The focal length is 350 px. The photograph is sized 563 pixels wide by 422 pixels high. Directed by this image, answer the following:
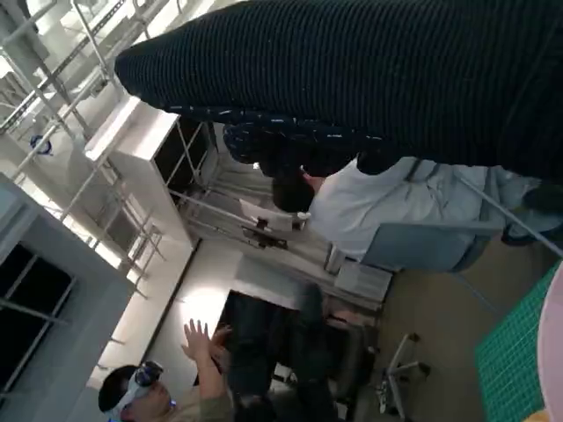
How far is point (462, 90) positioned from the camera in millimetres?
61

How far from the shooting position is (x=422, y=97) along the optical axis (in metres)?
0.06

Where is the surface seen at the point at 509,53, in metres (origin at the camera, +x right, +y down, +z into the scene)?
(0.036, -0.025, 0.056)

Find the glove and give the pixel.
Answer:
(369, 80)

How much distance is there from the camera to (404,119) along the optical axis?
67mm

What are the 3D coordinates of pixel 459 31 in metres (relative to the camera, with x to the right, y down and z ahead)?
(0.030, -0.030, 0.059)

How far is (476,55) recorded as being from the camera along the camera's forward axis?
0.06 meters

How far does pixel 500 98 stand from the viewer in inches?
2.32

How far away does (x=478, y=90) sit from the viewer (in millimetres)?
60

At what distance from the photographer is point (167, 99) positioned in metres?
0.08

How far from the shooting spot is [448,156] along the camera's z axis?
69mm

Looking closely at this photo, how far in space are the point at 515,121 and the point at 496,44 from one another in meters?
0.01

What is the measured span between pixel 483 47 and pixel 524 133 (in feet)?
0.05
